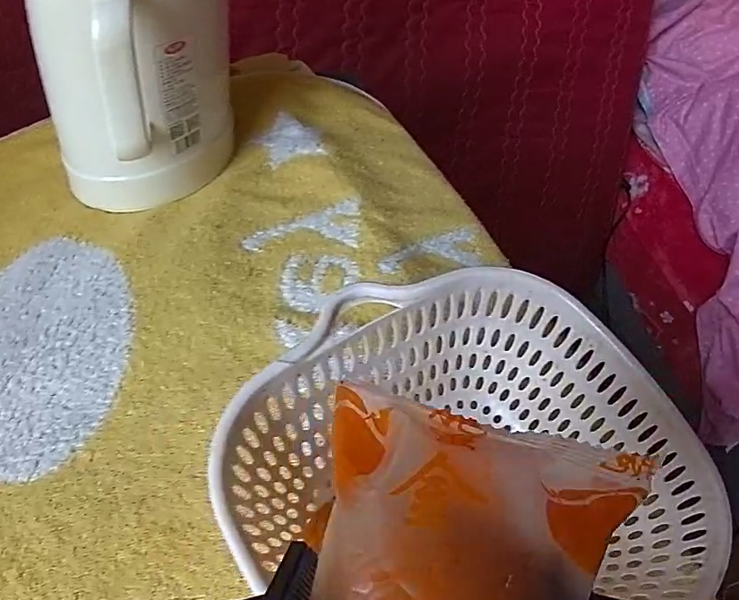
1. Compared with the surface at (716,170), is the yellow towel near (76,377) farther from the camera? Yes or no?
No.
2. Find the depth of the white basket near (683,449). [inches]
7.5 in.
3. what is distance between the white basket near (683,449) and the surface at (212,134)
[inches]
12.8 in.
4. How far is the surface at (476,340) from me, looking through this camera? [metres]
0.248 m.
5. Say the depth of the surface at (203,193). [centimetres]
35.5 cm.
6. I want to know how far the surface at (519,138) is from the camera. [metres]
0.969 m.
